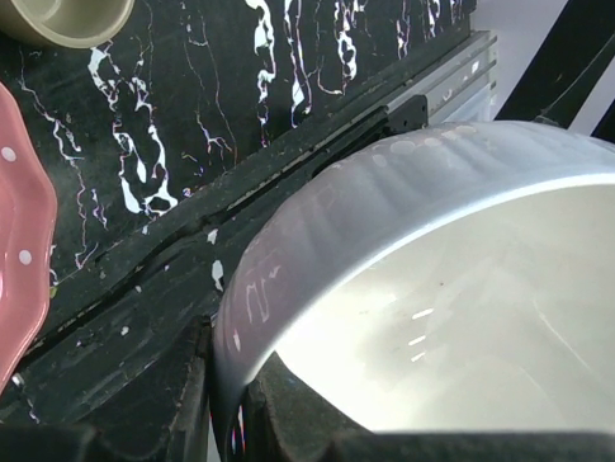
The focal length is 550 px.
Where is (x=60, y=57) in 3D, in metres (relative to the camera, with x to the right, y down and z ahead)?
(-0.133, -0.094, 0.285)

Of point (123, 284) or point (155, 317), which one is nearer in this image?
point (123, 284)

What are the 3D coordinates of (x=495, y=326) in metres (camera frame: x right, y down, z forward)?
(0.055, 0.029, 0.170)

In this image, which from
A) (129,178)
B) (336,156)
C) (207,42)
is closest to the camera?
(129,178)

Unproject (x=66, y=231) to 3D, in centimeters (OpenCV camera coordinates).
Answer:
(-14.1, 0.0, 30.6)

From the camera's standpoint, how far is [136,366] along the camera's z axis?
0.371 metres

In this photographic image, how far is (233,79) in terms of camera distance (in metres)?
0.394

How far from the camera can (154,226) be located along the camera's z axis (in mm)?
362

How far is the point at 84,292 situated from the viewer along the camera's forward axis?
32.7 cm

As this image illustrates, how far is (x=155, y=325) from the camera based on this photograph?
0.380m

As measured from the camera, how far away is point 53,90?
0.285 meters

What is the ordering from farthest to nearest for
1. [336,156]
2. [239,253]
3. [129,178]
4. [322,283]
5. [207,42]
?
[336,156], [239,253], [207,42], [129,178], [322,283]

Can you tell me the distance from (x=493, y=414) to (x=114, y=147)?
25.4 cm

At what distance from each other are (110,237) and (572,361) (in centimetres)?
26.3

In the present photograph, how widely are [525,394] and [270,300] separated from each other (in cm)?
10.5

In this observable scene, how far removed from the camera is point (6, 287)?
9.12 inches

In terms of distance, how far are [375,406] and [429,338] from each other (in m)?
0.026

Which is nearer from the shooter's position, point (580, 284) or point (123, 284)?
point (580, 284)

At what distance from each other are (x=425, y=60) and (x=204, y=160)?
13.17 inches

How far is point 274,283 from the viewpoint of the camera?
99 mm

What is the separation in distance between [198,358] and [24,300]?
6.55 inches

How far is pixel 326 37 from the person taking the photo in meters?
0.472
